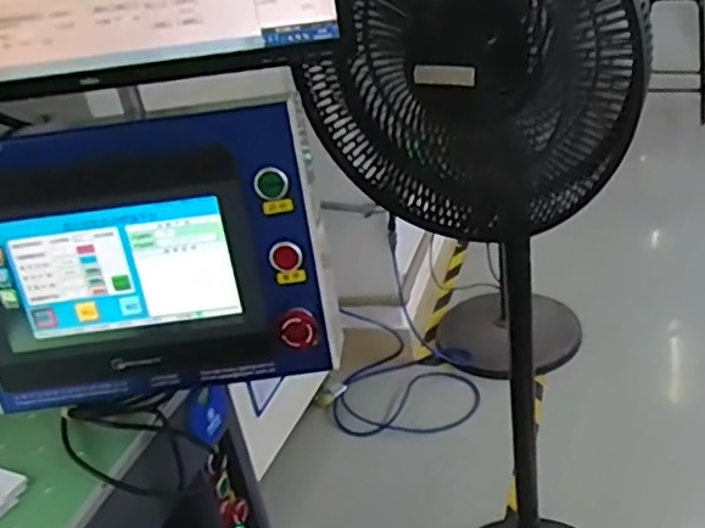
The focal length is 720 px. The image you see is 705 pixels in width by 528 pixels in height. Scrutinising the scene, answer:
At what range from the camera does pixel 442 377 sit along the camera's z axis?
1.890 meters

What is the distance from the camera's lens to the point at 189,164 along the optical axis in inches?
25.38

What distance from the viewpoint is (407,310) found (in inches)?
75.07

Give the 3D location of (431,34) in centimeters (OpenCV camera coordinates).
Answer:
(8.0, -22.9, 72.8)

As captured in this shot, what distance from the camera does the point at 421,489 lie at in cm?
170.7

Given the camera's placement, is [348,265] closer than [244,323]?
No

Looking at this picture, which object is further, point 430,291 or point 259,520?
point 430,291

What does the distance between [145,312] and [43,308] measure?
0.305 feet

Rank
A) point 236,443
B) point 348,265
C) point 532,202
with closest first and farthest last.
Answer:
point 532,202 → point 236,443 → point 348,265

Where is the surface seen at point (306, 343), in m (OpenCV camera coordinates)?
(-0.043, 0.076, 0.694)

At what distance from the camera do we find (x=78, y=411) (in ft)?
2.646

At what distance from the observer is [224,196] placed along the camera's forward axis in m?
0.656

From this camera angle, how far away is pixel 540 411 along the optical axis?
1.721 m

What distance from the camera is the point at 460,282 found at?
2.426m

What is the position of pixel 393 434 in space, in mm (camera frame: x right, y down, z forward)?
(107, 437, 1827)

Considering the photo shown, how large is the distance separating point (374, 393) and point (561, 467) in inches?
21.41

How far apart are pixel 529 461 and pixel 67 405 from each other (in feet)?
2.305

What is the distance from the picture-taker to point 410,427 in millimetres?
1833

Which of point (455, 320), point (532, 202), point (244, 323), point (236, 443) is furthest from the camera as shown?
point (455, 320)

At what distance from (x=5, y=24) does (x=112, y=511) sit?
459mm

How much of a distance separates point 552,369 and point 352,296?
586 mm

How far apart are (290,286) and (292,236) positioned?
0.173 ft

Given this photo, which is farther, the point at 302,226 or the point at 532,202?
the point at 532,202
